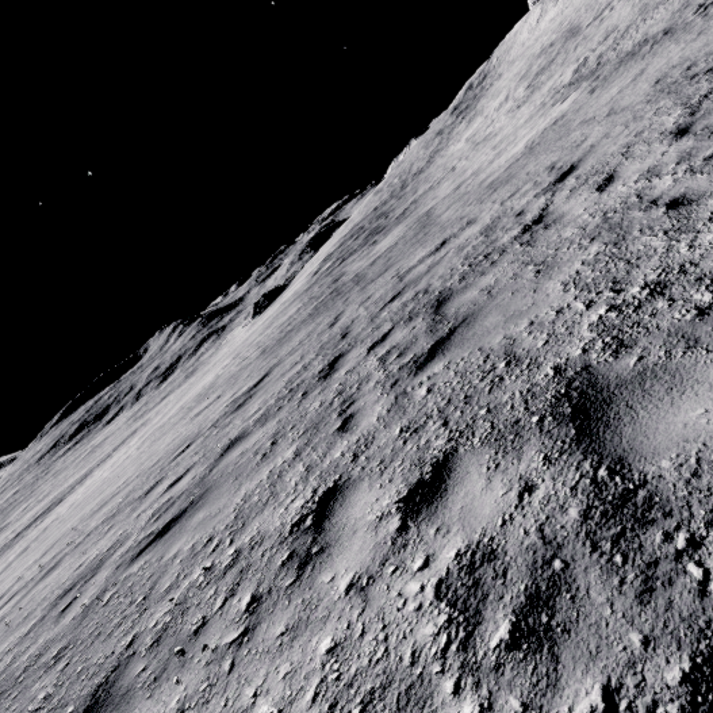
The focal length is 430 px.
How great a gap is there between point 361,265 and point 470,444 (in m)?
15.7

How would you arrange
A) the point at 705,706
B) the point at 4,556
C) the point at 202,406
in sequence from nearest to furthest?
the point at 705,706
the point at 202,406
the point at 4,556

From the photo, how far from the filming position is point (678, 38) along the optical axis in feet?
39.3

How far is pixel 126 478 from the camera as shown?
444 inches

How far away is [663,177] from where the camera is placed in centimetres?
502

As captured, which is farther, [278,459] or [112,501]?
[112,501]

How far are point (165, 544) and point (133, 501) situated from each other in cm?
363

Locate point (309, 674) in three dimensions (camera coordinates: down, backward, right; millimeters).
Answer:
(1651, -2218, -239)

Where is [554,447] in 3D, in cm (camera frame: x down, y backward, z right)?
(54, -248, 117)

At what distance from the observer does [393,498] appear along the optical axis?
306 cm

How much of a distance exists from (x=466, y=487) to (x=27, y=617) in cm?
677

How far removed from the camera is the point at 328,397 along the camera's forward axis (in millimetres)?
6064

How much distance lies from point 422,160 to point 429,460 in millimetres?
55920

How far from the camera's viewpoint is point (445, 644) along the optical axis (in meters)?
1.87

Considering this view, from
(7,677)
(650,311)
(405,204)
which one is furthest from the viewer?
(405,204)

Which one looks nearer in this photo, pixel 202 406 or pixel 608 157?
pixel 608 157

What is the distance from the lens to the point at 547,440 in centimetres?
256

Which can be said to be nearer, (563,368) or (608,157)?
(563,368)

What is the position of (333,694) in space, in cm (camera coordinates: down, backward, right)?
(161, -202, -10)

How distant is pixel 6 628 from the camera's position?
632cm

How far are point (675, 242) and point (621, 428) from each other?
232cm

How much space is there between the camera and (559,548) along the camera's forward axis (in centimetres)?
191

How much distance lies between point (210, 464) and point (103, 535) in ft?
7.79
